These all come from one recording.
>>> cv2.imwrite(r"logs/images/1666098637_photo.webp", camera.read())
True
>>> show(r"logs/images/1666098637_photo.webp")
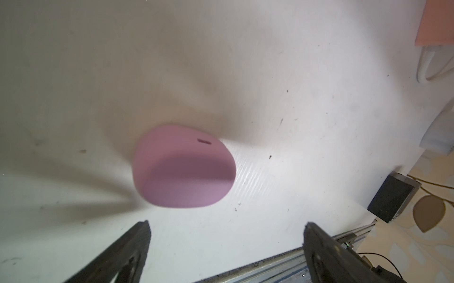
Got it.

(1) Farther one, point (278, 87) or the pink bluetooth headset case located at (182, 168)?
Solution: point (278, 87)
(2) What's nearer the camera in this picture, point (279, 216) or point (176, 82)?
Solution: point (176, 82)
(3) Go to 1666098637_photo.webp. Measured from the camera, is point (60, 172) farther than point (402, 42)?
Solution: no
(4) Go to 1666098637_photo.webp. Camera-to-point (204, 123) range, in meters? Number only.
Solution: 0.100
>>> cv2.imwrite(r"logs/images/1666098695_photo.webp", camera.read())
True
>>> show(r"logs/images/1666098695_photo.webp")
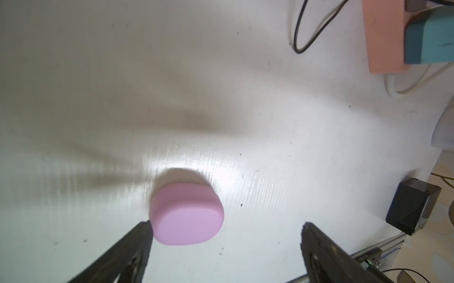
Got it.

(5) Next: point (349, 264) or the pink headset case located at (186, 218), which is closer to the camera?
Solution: point (349, 264)
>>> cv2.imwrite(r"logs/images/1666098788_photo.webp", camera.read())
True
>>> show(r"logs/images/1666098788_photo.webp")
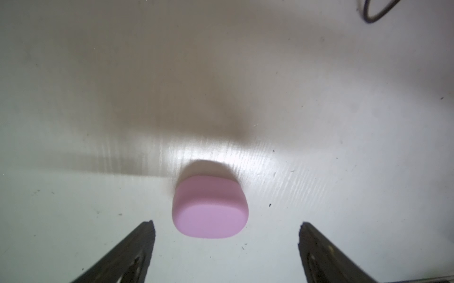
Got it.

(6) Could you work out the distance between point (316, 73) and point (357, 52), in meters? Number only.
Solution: 0.032
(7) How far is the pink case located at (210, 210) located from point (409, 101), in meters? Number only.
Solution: 0.188
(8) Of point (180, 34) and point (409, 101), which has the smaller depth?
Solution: point (180, 34)
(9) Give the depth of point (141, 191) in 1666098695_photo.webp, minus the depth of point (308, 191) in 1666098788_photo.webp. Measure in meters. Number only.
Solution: -0.034
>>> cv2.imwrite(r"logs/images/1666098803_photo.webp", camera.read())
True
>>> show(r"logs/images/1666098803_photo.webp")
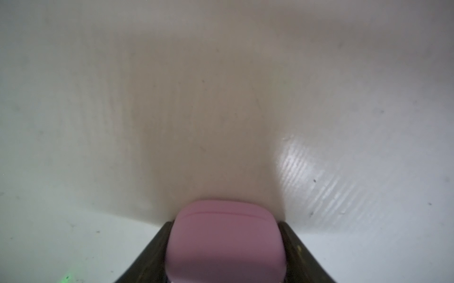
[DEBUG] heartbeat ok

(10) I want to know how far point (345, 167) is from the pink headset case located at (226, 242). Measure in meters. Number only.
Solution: 0.065
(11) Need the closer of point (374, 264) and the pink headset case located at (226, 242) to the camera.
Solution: pink headset case located at (226, 242)
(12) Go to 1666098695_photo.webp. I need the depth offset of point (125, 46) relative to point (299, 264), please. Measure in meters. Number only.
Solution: -0.168
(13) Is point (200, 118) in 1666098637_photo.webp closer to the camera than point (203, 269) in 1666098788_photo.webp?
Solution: yes
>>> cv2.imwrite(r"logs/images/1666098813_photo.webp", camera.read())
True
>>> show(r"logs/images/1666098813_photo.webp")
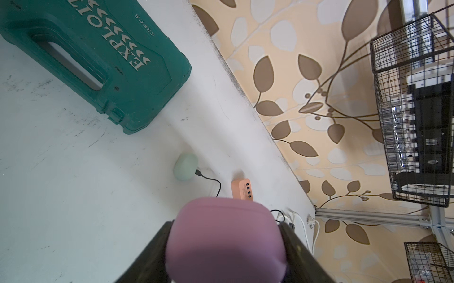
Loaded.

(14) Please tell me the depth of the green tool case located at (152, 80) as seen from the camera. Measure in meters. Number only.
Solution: 0.282
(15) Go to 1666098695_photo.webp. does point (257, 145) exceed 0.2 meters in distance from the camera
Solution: no
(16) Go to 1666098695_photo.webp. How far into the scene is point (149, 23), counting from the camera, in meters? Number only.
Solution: 0.096
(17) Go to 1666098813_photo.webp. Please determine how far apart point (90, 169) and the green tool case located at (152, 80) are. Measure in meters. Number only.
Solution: 0.166
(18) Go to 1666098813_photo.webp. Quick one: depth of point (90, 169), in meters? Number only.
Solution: 0.242
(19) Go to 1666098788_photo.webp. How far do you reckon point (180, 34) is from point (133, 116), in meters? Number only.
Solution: 0.055
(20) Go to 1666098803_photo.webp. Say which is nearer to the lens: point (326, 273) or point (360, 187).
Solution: point (326, 273)
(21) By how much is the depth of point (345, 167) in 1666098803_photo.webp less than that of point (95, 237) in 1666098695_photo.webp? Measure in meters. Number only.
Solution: 0.041
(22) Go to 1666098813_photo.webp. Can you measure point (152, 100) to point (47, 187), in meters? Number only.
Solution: 0.177
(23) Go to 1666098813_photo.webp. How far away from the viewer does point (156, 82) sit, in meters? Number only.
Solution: 0.286
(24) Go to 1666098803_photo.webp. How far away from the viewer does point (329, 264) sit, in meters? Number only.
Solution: 0.110
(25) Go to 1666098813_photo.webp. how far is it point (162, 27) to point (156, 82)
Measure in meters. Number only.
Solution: 0.183
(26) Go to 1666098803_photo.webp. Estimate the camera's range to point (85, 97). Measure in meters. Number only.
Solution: 0.065
